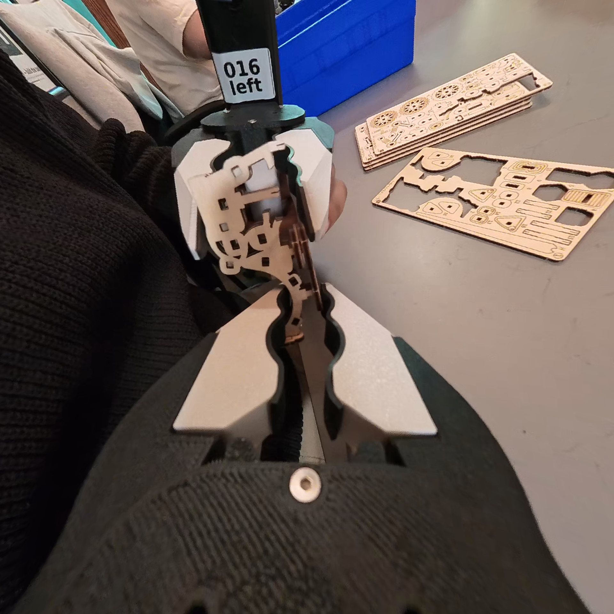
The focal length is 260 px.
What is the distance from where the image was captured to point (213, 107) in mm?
864

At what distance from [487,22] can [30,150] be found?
1.865 ft

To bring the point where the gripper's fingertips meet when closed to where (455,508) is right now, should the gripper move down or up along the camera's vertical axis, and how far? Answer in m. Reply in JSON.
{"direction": "down", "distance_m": 0.051}

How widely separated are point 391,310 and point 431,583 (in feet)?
0.584

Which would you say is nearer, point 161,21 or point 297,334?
point 297,334

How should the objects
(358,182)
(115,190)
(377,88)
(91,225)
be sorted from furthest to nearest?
(377,88), (358,182), (115,190), (91,225)

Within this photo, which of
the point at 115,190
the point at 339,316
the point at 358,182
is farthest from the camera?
the point at 358,182

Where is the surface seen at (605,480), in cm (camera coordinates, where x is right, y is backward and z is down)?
(13.9, -12.0, 8.1)

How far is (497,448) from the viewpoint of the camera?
0.060 metres

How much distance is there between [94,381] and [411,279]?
0.751 ft

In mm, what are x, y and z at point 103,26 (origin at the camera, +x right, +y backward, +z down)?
(-934, -1183, -1288)

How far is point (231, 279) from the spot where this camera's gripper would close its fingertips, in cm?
20.6

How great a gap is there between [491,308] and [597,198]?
0.111 m

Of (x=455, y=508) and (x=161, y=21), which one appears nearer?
(x=455, y=508)

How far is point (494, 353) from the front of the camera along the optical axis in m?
0.163

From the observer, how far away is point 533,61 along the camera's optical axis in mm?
287

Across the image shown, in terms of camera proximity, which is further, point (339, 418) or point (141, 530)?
point (339, 418)

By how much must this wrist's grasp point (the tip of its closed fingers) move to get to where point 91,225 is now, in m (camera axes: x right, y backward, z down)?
(-0.149, -0.026, -0.042)

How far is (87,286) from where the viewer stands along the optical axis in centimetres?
16.0

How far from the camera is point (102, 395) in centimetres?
15.7

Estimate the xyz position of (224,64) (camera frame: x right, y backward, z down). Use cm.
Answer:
(-5.5, -17.3, -16.3)

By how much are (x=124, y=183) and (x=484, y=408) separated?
378 mm

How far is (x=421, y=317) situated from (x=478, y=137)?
0.213 meters

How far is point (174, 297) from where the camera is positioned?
0.229 metres

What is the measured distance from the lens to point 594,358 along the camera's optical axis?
0.143 m

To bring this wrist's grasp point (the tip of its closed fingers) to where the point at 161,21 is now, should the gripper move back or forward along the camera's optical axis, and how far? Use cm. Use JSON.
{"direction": "forward", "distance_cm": 55.2}

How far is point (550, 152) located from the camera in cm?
22.0
